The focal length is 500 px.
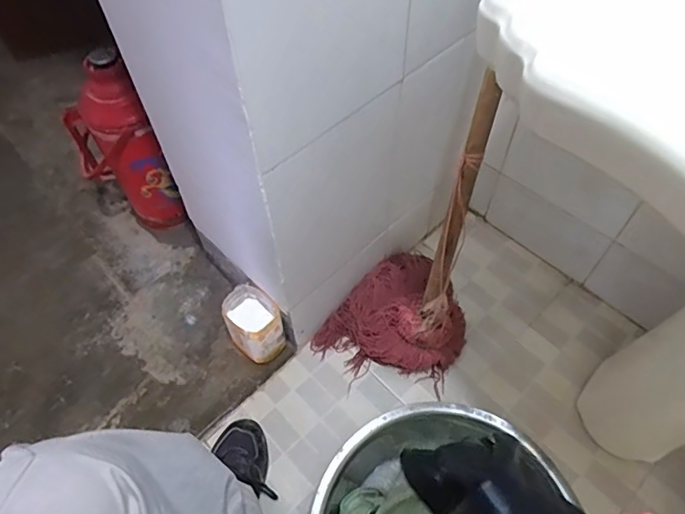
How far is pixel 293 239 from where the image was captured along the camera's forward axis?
731mm

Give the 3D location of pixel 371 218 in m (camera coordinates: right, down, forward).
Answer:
(0.051, -0.068, 0.883)

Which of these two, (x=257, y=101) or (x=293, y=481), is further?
(x=293, y=481)

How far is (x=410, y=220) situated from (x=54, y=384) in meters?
0.744

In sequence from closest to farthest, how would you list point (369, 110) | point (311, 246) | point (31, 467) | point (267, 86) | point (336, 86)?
point (31, 467) → point (267, 86) → point (336, 86) → point (369, 110) → point (311, 246)

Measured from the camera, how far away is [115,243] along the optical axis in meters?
1.107

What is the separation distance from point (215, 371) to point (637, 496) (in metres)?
0.761

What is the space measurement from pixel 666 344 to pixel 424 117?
1.561 ft

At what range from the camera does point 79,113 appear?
0.926 meters

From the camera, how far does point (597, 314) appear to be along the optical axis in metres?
1.019

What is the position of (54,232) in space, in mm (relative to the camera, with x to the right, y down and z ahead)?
(-661, -57, 1154)

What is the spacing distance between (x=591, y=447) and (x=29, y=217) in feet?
4.382

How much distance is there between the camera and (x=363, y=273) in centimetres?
98.9

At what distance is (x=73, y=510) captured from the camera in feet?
1.180

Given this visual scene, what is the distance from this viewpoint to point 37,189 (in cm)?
122.4

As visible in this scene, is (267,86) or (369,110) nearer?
(267,86)

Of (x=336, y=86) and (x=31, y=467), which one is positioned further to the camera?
(x=336, y=86)

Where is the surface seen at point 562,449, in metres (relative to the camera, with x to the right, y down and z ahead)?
(0.382, 0.335, 0.870)

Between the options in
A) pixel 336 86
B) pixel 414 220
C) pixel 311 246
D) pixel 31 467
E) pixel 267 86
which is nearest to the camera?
pixel 31 467

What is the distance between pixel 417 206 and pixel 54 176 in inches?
34.93

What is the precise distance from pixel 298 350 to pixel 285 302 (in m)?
0.176

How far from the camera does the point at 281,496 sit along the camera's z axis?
33.05 inches

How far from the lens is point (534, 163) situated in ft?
3.138
